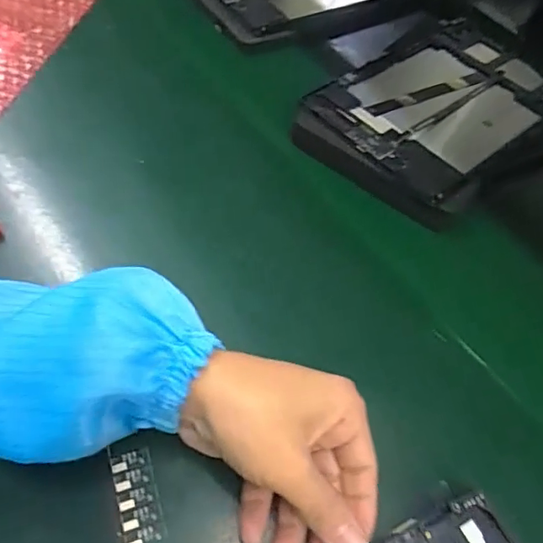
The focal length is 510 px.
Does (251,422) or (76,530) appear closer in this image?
(251,422)

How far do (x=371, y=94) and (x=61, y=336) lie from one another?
343mm

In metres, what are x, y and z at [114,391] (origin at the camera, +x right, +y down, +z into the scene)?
(-0.064, 0.049, 0.205)

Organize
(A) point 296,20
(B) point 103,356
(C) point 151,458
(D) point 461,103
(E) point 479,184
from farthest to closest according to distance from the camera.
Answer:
1. (A) point 296,20
2. (D) point 461,103
3. (E) point 479,184
4. (C) point 151,458
5. (B) point 103,356

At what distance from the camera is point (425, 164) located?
0.398 m

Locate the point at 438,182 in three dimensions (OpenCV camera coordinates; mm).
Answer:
(127, -68, 391)

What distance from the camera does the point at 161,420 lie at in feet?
0.770

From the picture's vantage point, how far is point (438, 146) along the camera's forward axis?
0.418 m

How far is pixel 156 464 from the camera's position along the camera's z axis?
0.905 feet

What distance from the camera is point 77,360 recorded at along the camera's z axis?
0.682 ft

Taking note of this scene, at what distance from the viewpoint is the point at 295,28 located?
52.4cm

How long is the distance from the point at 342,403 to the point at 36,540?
0.168 m

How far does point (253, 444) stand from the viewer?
22.3cm

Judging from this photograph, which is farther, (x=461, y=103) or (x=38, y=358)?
(x=461, y=103)

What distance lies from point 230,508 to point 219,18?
450mm

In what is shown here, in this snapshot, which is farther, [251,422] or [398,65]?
[398,65]

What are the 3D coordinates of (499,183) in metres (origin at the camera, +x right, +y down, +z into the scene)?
(0.184, -0.071, 0.413)

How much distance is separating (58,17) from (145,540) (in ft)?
1.518

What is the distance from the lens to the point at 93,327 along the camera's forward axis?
21.4 cm

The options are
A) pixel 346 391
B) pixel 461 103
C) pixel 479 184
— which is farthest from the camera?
pixel 461 103

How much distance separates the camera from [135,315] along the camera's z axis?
0.744 feet

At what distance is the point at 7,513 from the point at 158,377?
12.2 centimetres

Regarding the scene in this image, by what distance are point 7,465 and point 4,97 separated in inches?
11.85
